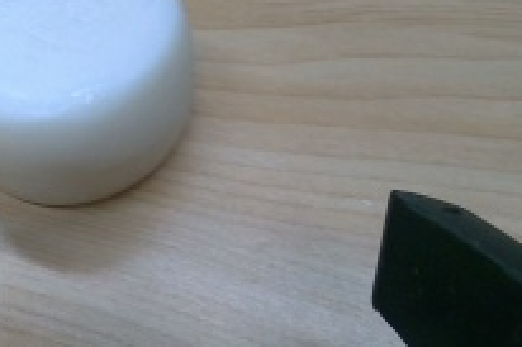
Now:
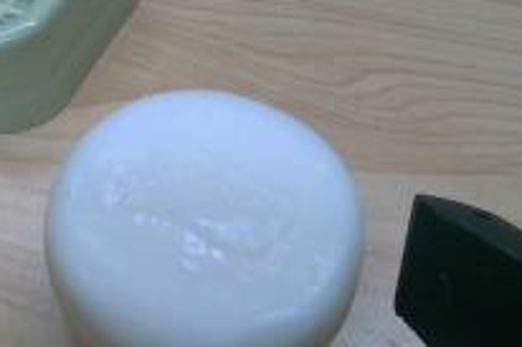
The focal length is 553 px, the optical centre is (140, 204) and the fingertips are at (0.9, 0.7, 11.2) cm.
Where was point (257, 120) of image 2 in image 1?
out of view
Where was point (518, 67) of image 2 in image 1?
out of view
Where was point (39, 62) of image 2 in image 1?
out of view
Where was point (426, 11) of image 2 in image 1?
out of view
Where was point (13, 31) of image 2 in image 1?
out of view
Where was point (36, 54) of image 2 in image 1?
out of view
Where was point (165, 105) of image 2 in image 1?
out of view
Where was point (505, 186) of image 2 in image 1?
[349, 30]
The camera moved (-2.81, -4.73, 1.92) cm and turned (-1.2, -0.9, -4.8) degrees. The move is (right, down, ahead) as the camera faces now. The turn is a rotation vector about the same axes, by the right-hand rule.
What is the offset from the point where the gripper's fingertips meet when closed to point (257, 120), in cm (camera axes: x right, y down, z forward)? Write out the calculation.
Match in image 1: out of view, so can't triangulate
Depth ≈ 11.8 cm
Right of the camera = (x − centre x) × depth / focal length = (257 − 140) × 11.8 / 553 = 2.5 cm
Down from the camera = (y − centre y) × depth / focal length = (120 − 204) × 11.8 / 553 = -1.8 cm
From the fingertips = (right, down, depth) − fingertips = (2.5, -1.8, 11.8) − (0.9, 0.7, 11.2) = (1.6, -2.5, 0.6) cm
Would the fingertips close on that exact spot? no
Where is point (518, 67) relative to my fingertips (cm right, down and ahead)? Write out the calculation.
Match in image 1: out of view, so can't triangulate
Depth ≈ 17.3 cm
Right of the camera = (x − centre x) × depth / focal length = (518 − 140) × 17.3 / 553 = 11.8 cm
Down from the camera = (y − centre y) × depth / focal length = (67 − 204) × 17.3 / 553 = -4.3 cm
From the fingertips = (right, down, depth) − fingertips = (11.8, -4.3, 17.3) − (0.9, 0.7, 11.2) = (10.9, -5.0, 6.1) cm
Would the fingertips close on that exact spot? no
